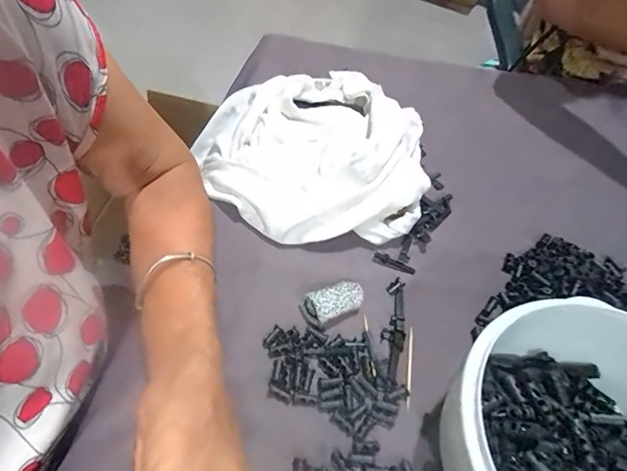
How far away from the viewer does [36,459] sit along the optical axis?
0.26 meters

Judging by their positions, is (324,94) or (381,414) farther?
(324,94)

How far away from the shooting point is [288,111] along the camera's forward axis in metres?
0.41

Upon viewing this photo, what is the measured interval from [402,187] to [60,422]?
31.7cm

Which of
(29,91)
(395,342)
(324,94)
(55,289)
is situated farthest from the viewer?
(324,94)

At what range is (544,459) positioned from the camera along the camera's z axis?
9.66 inches

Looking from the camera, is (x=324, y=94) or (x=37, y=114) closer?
(x=37, y=114)

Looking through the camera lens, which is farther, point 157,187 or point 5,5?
point 157,187

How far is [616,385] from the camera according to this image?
29.1cm

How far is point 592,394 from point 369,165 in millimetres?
222

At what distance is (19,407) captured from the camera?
24.5cm

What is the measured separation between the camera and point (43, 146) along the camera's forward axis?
0.23 m

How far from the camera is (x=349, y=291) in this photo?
324 millimetres

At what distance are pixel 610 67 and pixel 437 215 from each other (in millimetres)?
363

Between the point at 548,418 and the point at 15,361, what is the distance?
324 mm

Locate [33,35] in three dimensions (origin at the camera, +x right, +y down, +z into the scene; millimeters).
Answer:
(-140, -100, 196)

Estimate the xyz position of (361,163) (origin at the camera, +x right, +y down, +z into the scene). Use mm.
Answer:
(38, -59, 345)

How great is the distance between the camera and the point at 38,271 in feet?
0.78

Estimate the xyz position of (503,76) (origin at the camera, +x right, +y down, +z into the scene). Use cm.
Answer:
(24.0, -20.2, 55.2)

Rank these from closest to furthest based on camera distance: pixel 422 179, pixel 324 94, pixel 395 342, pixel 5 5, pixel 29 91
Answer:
pixel 5 5 < pixel 29 91 < pixel 395 342 < pixel 422 179 < pixel 324 94

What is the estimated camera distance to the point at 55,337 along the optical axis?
10.09 inches

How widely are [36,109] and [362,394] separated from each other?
26.6cm
